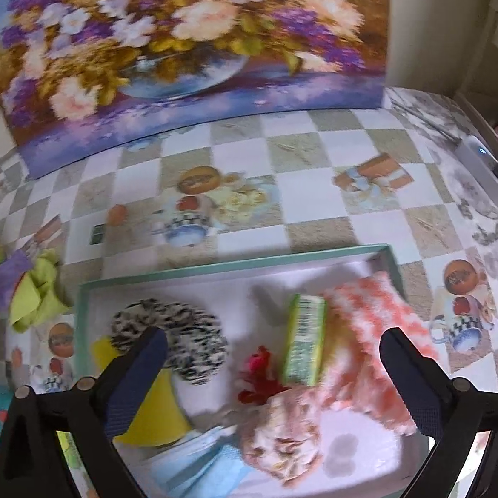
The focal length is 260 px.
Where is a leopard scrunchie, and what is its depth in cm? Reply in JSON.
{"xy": [177, 331], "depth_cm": 16.7}
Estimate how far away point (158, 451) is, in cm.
16.4
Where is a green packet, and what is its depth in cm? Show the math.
Position in the image: (305, 338)
Opposite edges: (286, 338), (323, 343)
Apparent span = sqrt((323 - 286)**2 + (343 - 338)**2) = 37 px
True span ~ 2.5 cm
Distance from the camera = focal length * true span / apparent span = 260 * 2.5 / 37 = 17.6 cm
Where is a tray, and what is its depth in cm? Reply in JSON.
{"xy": [233, 270], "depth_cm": 21.9}
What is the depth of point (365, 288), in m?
0.184
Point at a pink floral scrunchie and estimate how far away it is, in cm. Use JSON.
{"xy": [284, 438], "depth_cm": 13.8}
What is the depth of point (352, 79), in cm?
29.1
